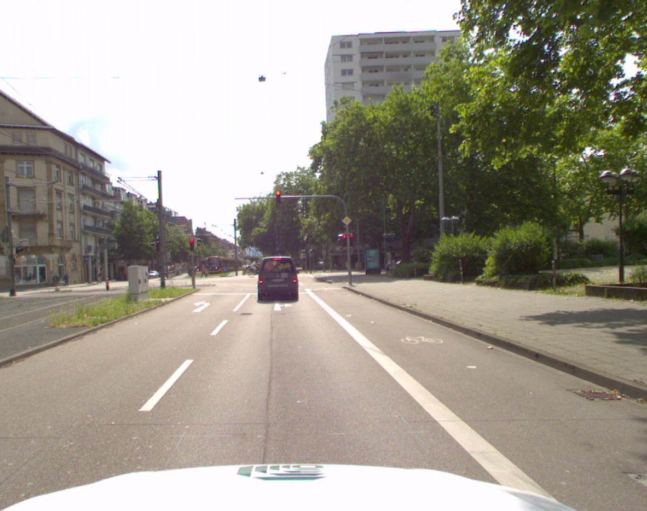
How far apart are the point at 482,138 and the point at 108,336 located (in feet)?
40.9

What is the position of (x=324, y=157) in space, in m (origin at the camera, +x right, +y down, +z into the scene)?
(-0.20, -9.71, 53.84)

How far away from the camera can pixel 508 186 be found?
166ft

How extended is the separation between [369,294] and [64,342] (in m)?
14.6

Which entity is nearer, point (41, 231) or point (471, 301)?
point (471, 301)

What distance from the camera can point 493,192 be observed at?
53919 millimetres

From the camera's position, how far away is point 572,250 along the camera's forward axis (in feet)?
168

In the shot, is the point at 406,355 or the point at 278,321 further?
the point at 278,321

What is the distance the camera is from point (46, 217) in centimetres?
5905

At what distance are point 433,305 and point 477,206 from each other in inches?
1535

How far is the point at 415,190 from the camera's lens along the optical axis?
4944 centimetres

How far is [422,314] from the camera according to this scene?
1474 cm

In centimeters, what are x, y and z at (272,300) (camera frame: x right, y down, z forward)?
(-230, 190, 2261)

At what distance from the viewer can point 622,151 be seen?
5894 cm

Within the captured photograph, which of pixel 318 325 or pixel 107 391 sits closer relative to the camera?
pixel 107 391

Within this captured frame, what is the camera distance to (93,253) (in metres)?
73.5

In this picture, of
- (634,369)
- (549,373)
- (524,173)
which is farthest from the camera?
(524,173)

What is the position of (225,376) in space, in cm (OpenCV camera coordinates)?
(-134, 160, 697)

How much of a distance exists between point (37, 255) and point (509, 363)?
61827 mm

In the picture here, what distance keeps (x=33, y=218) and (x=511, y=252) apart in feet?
181

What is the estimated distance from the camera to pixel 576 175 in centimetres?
6071

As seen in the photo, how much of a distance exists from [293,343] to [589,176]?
201 feet

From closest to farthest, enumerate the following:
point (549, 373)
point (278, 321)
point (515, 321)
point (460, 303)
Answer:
point (549, 373)
point (515, 321)
point (278, 321)
point (460, 303)
